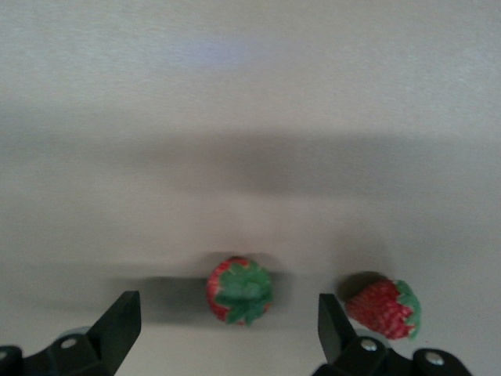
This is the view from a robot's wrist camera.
Input: How far are the gripper fingertips from the strawberry at pixel 387,307?
[1] 3.7 centimeters [2] 7.9 centimeters
Output: [2] 7.9 centimeters
